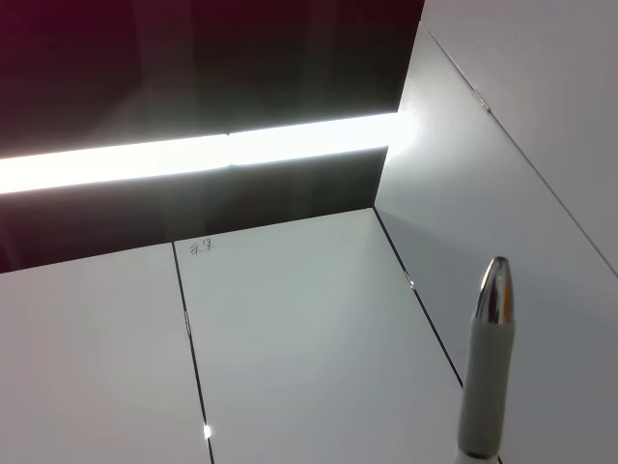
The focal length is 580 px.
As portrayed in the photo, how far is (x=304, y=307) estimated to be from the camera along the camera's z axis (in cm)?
102.7

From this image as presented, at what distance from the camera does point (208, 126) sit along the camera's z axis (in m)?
3.073

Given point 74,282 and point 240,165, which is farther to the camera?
point 240,165

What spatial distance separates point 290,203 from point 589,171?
3.026 m

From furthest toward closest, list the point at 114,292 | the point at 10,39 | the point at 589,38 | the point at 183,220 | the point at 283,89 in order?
the point at 183,220 > the point at 283,89 > the point at 10,39 > the point at 114,292 > the point at 589,38

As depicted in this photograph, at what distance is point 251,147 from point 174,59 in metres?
0.630

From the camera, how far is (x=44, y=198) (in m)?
3.086

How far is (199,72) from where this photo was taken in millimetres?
2827

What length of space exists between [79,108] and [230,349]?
7.293 ft

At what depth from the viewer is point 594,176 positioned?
0.594 meters

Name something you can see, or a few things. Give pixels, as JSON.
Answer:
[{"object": "white pen", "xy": [488, 358]}]

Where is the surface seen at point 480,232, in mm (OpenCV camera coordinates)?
(230, -1, 817)

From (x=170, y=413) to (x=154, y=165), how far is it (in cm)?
236.5

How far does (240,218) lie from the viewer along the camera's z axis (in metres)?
3.577

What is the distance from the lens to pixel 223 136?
3.067 meters

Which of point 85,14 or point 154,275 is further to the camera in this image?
point 85,14

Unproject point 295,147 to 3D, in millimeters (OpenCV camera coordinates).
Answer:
(-107, -478, 3241)

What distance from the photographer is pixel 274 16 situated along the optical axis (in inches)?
105.16
